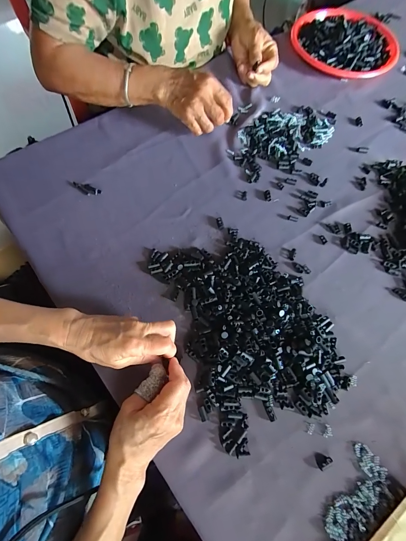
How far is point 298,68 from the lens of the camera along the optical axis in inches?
26.10

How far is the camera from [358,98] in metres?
0.64

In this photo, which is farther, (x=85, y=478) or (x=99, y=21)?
(x=99, y=21)

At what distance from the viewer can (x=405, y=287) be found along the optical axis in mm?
443

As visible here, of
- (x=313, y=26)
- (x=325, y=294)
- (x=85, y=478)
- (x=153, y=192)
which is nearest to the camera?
(x=85, y=478)

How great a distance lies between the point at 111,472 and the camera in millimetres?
254

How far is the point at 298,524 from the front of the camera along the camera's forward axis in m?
0.29

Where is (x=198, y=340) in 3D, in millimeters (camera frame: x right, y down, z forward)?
(-8, 98, 362)

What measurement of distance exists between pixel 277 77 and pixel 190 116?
27.9 centimetres

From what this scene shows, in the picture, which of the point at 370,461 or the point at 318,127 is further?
the point at 318,127

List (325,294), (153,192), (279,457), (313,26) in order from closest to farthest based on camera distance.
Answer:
(279,457), (325,294), (153,192), (313,26)

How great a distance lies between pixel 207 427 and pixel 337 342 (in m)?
0.22

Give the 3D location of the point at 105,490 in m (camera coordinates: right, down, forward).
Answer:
(-0.099, 0.224, 0.248)

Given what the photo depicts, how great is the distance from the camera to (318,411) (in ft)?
1.12

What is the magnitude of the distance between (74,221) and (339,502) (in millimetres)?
526

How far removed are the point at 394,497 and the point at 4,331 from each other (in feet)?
1.61

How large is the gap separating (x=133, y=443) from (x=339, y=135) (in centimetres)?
64.0

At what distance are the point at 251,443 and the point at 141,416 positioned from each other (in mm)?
148

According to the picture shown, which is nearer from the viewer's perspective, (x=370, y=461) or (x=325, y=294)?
(x=370, y=461)

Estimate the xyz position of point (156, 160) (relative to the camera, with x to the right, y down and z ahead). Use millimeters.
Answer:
(-86, -191, 508)

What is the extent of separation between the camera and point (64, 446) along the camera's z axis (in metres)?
0.28

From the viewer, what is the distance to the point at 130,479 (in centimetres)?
26.0

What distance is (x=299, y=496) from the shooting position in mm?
303
